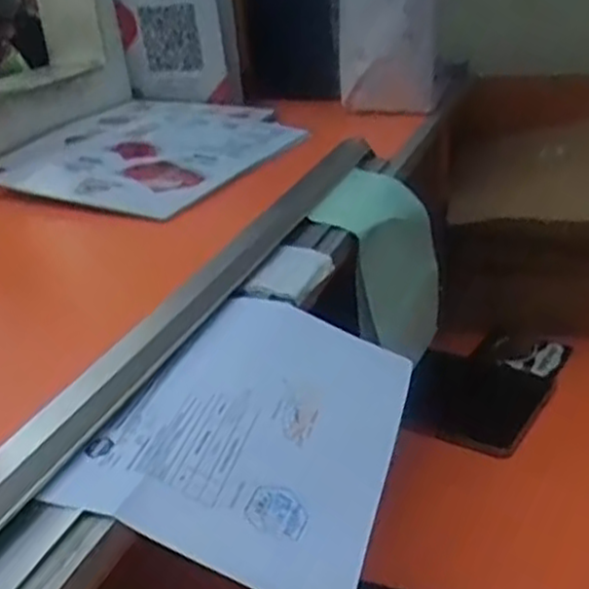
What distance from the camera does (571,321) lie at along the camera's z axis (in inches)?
46.23

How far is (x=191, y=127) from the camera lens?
3.115 ft

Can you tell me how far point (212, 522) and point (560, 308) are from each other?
0.90 m

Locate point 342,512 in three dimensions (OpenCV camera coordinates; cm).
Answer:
(2.4, 10.9, 38.6)

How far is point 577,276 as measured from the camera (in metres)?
1.04

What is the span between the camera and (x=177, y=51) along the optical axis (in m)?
1.03

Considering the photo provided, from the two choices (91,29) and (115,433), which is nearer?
(115,433)

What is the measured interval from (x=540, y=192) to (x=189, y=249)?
742 mm

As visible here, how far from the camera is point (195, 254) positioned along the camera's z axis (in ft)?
2.33

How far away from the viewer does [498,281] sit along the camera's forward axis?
1.08 meters

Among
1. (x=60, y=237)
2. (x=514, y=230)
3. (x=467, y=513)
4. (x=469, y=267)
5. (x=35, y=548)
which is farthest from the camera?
(x=469, y=267)

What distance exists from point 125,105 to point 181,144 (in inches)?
6.52

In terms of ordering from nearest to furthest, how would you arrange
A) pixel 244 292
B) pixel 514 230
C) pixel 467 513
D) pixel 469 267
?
pixel 244 292, pixel 467 513, pixel 514 230, pixel 469 267

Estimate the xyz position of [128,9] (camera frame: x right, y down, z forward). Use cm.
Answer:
(-22.0, -37.7, 103.1)

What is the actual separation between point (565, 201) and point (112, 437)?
1012 millimetres

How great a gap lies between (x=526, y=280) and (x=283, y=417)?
2.401ft

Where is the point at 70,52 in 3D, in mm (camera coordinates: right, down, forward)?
(-300, -326, 1051)

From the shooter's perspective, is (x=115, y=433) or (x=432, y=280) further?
(x=432, y=280)

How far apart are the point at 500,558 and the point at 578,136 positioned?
57.6 cm

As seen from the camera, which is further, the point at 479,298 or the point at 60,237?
the point at 479,298

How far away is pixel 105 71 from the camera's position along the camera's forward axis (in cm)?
103.8

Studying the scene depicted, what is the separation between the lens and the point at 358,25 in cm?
99.0

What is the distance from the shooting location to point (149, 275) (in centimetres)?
72.3
